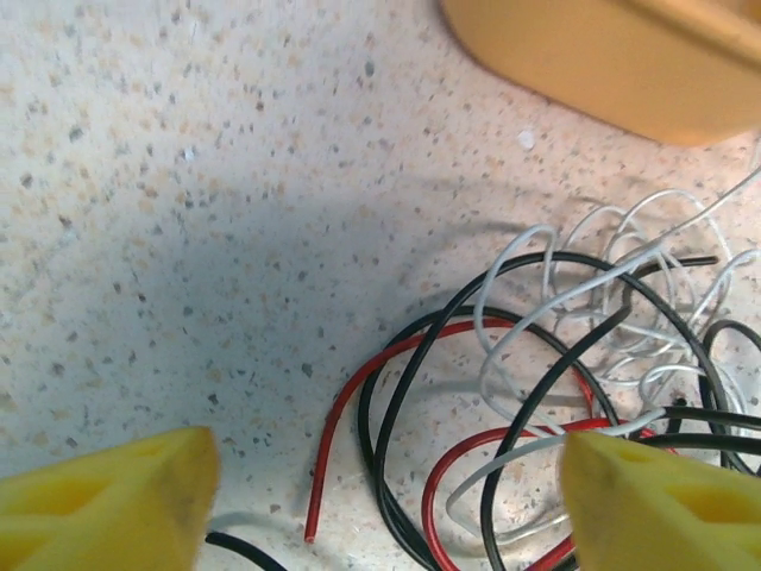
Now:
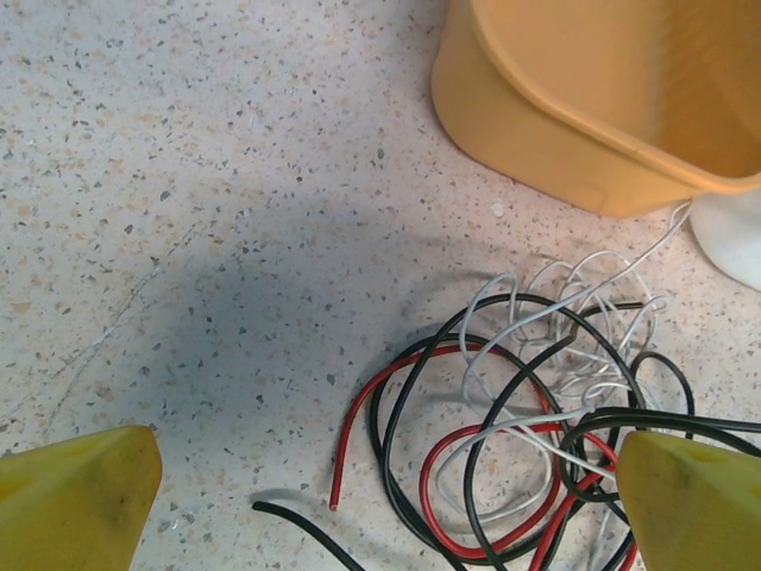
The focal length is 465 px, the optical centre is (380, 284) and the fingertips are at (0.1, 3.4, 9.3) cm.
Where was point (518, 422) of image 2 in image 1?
[554, 421]
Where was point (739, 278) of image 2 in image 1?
out of view
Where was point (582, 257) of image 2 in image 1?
[637, 200]
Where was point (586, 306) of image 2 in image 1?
[642, 263]
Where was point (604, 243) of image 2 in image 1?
[665, 180]
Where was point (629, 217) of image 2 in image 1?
[699, 144]
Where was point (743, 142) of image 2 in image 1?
out of view
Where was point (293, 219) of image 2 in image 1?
[252, 160]
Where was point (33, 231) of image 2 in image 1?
out of view
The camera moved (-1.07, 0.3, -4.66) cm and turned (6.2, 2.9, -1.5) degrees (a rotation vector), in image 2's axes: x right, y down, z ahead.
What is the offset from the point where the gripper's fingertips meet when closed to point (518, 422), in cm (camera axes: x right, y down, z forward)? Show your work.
Match in image 1: (554, 421)
Lens distortion: small
Without the rotation = (554, 421) rotated by (-6.2, -2.9, 1.5) degrees = (529, 479)
Disparity in y = 479 - 422 = 57 px
Pixels from centre = 479 - 284 = 195 px
Depth = (focal length * move down - pixels from centre * move ahead) / disparity = (465 * 0.3 - 195 * (-4.66)) / 57 = (139.5 - (-908.7)) / 57 = 1048.2 / 57 = 18.4 cm
Right of the camera = (x - centre x) * depth / focal length = (518 - 380) * 18.4 / 465 = 5.5 cm
Down from the camera = (y - centre y) * depth / focal length = (422 - 284) * 18.4 / 465 = 5.5 cm
From the fingertips = (right, down, depth) - fingertips = (5.5, 5.5, 18.4) - (0.1, 3.4, 9.3) = (5.4, 2.1, 9.1) cm
If I closed now, would that point be between the fingertips? no
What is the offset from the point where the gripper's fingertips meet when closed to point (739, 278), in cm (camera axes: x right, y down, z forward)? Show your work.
Match in image 1: out of view, so can't triangulate
Depth ~ 25.7 cm
Right of the camera ~ 20.1 cm
Down from the camera ~ -0.3 cm
From the fingertips = (right, down, depth) - fingertips = (20.1, -0.3, 25.7) - (0.1, 3.4, 9.3) = (20.0, -3.7, 16.4) cm
If I closed now, would that point be between the fingertips? no
